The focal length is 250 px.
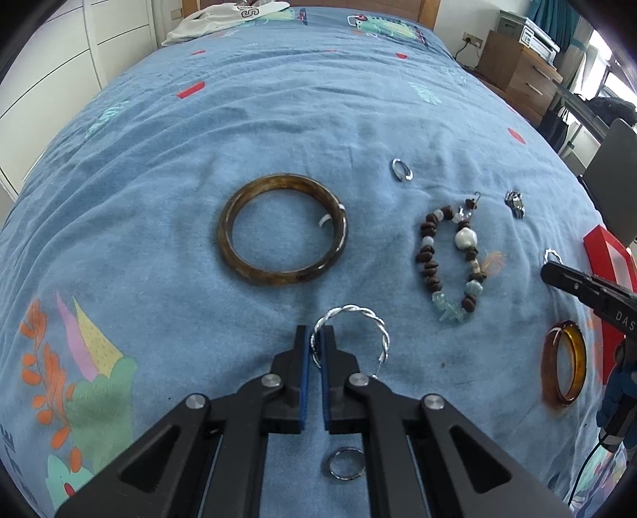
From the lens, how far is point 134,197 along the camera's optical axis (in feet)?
0.466

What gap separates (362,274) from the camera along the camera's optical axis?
5.24 inches

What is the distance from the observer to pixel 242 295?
0.123m

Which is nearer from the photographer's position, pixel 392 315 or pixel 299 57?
pixel 392 315

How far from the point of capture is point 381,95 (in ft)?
0.794

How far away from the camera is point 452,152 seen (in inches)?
7.67

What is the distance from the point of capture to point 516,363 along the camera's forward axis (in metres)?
0.110

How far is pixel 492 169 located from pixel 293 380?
27.2 centimetres

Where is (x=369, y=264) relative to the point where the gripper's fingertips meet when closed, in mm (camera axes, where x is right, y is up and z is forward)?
(31, 37, 5)

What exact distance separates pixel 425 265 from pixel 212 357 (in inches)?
5.00

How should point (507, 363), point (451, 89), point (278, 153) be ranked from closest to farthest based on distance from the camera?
1. point (507, 363)
2. point (278, 153)
3. point (451, 89)

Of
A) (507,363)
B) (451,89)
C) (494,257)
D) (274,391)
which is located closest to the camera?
(274,391)

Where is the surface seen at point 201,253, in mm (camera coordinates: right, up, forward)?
(-66, 9, 130)

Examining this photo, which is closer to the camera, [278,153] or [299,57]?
[278,153]

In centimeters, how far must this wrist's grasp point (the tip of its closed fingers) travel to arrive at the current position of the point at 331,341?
2.9

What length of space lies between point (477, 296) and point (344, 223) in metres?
0.094

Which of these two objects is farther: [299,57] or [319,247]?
[299,57]

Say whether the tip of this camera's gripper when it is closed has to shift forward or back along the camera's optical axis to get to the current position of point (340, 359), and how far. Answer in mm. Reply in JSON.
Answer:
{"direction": "back", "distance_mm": 40}

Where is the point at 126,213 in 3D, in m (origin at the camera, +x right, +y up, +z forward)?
(-0.138, 0.040, 0.136)

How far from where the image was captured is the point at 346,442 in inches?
3.85

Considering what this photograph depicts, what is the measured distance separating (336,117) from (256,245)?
151 millimetres

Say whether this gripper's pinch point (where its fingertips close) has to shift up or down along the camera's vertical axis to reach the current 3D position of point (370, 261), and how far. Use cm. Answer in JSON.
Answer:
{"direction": "up", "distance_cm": 3.8}

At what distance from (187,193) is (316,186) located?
89 mm

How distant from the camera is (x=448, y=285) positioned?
0.432ft

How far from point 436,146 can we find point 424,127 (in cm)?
3.4

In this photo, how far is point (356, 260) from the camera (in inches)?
5.37

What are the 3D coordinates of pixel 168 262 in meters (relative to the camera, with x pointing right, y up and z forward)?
(-0.087, 0.004, 0.126)
